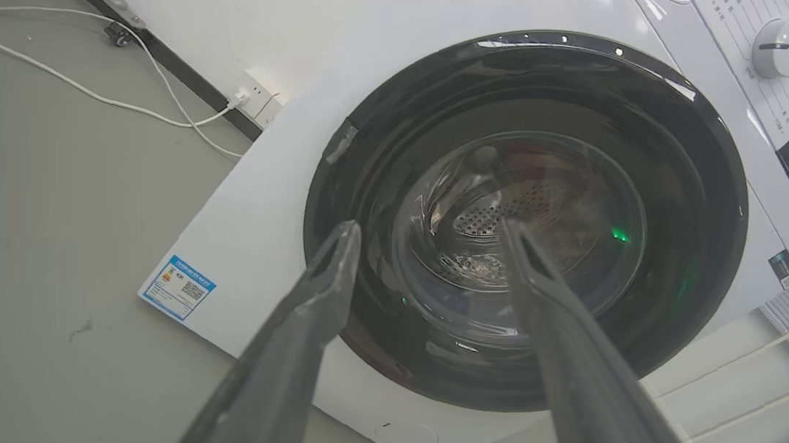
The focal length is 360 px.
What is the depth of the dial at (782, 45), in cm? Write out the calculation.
Physical span ≈ 5.7 cm
Edge pixels: (781, 18), (784, 76)
Span in pixels = sqrt((784 - 781)^2 + (76 - 18)^2) = 58 px
Depth = focal length * physical span / span in pixels = 360 * 5.7 / 58 = 35.4 cm
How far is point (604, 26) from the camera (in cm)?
33.8
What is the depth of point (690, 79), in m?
0.363
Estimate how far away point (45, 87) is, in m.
0.661
